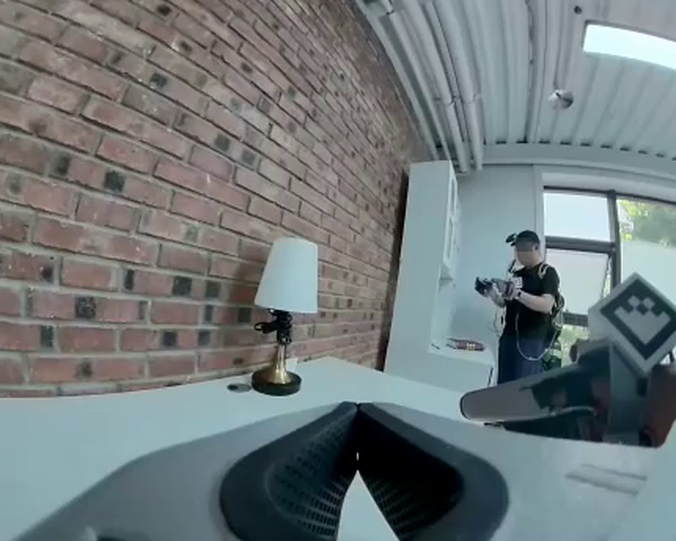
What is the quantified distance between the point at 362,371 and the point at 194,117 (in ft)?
2.984

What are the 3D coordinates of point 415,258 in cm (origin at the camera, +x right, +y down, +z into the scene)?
(45.6, -7.3, 135.0)

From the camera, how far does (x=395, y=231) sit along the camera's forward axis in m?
1.484

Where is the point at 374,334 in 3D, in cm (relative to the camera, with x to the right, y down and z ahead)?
(21.5, 37.4, 134.6)

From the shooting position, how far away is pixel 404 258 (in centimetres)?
138.5

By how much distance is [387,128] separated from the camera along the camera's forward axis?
1.292m

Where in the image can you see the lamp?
(283, 313)

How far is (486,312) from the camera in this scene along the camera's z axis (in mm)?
2205

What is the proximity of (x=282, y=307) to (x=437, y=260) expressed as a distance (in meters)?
1.034

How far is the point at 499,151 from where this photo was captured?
7.469 ft

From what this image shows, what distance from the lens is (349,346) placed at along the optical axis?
1116mm

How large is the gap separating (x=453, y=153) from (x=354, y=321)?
7.332ft

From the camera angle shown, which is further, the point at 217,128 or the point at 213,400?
the point at 217,128

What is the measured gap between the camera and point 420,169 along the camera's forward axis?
142.3 cm

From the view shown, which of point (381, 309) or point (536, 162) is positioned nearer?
point (381, 309)

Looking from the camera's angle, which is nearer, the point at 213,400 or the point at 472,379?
the point at 213,400

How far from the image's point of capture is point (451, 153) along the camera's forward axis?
7.528ft

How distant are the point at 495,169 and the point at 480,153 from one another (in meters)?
0.500
